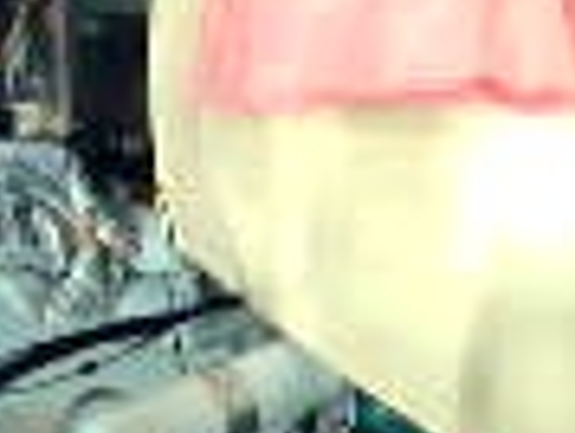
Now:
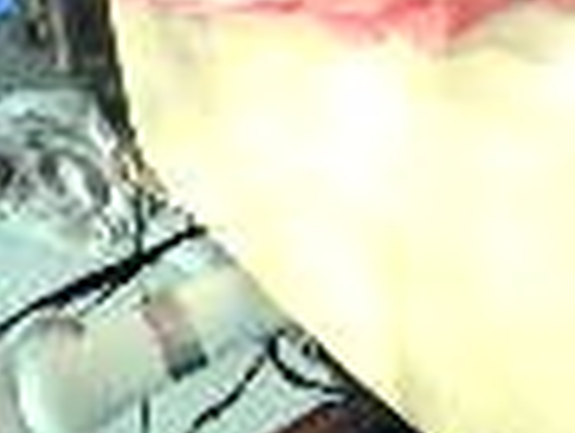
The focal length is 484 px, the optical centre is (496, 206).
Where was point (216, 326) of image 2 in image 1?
[270, 395]
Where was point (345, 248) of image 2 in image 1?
[447, 324]
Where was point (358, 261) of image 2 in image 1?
[460, 334]
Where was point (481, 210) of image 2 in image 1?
out of view
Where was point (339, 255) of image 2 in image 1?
[437, 329]
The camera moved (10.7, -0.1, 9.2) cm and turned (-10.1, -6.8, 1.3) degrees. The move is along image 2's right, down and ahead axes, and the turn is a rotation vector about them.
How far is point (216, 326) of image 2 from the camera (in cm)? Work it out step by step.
Same point in image 1: (270, 395)
Lens distortion: too large to triangulate
Estimated depth: about 46.5 cm
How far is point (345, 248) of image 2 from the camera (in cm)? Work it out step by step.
Same point in image 1: (447, 324)
Lens distortion: small
Without the rotation = (447, 324) rotated by (10.1, 6.8, -1.3) degrees = (507, 236)
Parallax in x = 507 - 345 = 162 px
Pixels from centre = 507 - 496 = 11 px
Depth = (focal length * move right - pixels from centre * move ahead) / parallax = (484 * 10.7 - 11 * 9.2) / 162 = (5178.8 - 101.2) / 162 = 5077.6 / 162 = 31.3 cm
